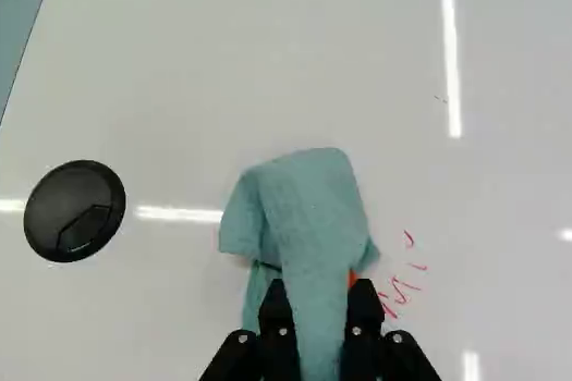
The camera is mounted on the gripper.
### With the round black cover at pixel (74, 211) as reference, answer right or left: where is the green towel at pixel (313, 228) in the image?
right

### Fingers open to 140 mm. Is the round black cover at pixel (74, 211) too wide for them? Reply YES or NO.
NO.

